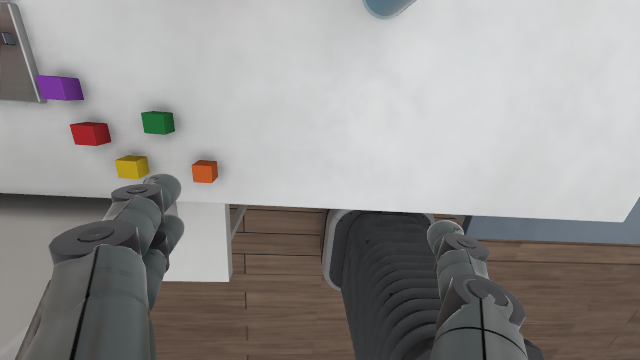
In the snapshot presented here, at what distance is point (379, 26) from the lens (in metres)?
0.28

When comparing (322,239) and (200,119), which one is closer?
(200,119)

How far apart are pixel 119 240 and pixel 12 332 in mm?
238

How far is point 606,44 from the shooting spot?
30.3 cm

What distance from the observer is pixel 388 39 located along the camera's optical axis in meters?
0.28

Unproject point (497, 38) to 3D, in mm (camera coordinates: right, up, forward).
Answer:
(222, 177, 291)

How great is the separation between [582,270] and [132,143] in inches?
95.20

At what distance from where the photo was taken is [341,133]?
1.046ft

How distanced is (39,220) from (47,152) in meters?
0.09

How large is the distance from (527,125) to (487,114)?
0.221 feet

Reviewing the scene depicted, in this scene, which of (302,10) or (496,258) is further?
(496,258)

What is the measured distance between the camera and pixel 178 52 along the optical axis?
0.27 m

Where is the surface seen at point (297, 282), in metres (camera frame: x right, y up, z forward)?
(-0.134, -0.612, 1.386)

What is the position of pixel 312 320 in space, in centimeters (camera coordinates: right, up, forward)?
(-4.9, -91.4, 151.0)

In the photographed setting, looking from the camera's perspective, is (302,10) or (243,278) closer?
(302,10)

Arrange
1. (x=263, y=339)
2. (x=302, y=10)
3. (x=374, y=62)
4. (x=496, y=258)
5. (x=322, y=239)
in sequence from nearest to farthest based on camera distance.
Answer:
(x=302, y=10) < (x=374, y=62) < (x=322, y=239) < (x=496, y=258) < (x=263, y=339)

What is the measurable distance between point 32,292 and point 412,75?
45.6cm

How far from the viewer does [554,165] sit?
0.36 meters

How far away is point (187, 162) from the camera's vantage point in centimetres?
31.7

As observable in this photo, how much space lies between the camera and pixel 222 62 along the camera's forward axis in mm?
277

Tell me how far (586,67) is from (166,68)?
1.777 ft

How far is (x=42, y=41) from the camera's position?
10.10 inches

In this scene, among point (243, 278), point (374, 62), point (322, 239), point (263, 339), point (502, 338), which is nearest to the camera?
point (502, 338)
